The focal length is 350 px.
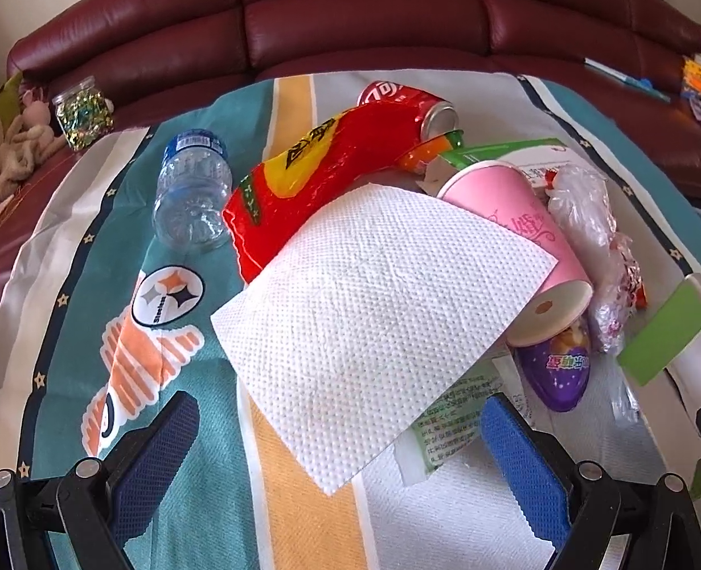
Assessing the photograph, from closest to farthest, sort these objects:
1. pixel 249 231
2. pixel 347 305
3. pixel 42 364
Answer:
pixel 347 305 → pixel 249 231 → pixel 42 364

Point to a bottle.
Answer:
[193,192]

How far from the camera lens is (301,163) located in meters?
0.223

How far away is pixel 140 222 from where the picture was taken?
1.176 feet

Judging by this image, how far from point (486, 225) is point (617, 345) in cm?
11.0

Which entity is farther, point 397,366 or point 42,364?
point 42,364

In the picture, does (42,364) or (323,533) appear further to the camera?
(42,364)

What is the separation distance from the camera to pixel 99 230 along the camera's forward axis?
340 mm

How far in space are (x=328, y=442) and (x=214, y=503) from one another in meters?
0.092

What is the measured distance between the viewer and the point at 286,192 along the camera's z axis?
8.81 inches

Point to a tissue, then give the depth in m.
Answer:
[376,318], 0.143 m

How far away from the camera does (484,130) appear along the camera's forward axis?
1.140ft

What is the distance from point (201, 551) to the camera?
130mm

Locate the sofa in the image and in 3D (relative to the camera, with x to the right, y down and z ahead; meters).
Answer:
(376, 4), at (0.083, -0.791, 0.754)

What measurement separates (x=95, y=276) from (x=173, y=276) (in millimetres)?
145

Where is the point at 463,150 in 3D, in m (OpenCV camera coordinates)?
(0.094, -0.112, 0.265)

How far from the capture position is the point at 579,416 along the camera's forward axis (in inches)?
6.30

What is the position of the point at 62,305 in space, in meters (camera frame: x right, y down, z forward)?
(-0.297, 0.017, 0.271)

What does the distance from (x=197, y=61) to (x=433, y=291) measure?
100.6 centimetres

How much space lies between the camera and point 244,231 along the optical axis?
191mm
